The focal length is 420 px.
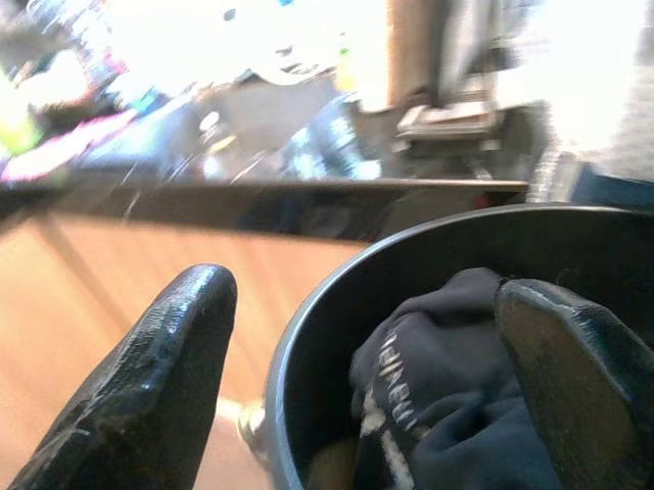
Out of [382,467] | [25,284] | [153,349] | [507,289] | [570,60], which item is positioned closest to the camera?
[153,349]

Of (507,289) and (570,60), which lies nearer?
(507,289)

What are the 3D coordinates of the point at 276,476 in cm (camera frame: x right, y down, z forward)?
(-2.2, 10.0, 17.7)

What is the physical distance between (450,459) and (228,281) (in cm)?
14.0

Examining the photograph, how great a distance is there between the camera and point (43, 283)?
0.95 m

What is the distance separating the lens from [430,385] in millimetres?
232

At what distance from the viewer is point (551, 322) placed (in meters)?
0.08

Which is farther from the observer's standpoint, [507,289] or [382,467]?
[382,467]

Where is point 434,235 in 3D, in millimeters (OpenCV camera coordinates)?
(78, -6, 306)

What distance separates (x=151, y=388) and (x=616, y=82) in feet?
0.99

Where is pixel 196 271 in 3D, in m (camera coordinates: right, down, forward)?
(-0.031, 0.006, 0.096)

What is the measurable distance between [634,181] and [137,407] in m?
0.32

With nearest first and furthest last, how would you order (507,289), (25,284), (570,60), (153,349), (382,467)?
(153,349) → (507,289) → (382,467) → (570,60) → (25,284)

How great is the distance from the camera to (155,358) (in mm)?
63

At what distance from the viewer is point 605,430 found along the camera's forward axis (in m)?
0.07

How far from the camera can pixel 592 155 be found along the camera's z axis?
294 millimetres

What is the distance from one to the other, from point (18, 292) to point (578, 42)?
1101 millimetres

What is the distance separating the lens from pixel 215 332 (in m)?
0.09

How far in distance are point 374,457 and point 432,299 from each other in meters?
0.11

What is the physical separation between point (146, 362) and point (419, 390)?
0.659ft

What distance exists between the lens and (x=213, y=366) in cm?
8.6

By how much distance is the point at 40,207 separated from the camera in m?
0.93

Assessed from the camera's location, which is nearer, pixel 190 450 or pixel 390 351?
pixel 190 450
